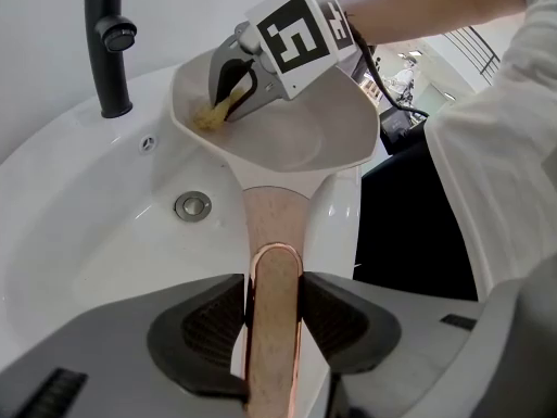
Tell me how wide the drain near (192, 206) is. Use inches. About 2.1 inches.
